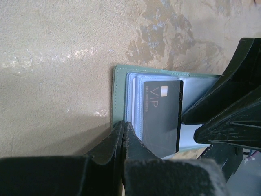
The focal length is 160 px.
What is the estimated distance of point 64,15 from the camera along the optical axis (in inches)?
4.51

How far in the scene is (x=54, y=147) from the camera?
0.382 ft

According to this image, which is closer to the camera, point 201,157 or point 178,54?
point 178,54

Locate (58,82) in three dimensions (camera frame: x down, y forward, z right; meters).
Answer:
(-0.012, 0.115, -0.054)

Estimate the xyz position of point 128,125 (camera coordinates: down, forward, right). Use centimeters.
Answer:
(2.1, 13.3, -0.4)

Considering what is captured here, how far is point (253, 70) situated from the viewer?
0.177 metres

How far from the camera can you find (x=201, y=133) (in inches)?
6.07

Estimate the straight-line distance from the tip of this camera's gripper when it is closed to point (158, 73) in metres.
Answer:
0.066

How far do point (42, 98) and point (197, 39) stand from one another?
0.220 meters

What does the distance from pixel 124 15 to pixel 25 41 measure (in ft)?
0.288

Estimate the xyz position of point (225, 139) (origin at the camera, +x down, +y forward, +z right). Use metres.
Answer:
(0.040, 0.157, 0.091)

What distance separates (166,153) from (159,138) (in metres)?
0.024

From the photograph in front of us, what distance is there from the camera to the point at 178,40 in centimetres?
20.3

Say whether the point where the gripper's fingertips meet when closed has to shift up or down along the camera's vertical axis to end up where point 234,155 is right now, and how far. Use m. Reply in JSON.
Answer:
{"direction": "down", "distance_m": 0.102}

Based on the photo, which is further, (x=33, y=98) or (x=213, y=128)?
(x=213, y=128)

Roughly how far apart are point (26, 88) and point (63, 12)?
0.060 meters

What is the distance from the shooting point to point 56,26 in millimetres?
112

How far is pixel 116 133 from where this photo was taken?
0.360ft

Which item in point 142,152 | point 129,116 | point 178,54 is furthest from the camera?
point 178,54

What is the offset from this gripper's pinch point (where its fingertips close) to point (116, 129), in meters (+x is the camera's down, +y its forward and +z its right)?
(-0.002, -0.027, -0.005)

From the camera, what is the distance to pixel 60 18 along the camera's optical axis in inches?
4.45

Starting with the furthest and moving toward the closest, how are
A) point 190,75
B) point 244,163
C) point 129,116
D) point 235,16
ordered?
point 244,163, point 235,16, point 190,75, point 129,116

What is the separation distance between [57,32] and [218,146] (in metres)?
0.323

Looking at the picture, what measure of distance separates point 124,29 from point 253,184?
1.968 feet

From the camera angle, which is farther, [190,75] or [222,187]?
[190,75]

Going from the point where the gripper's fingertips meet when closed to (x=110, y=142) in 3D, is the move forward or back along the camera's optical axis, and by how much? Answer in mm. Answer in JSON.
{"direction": "back", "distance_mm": 54}

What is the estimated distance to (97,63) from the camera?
134 millimetres
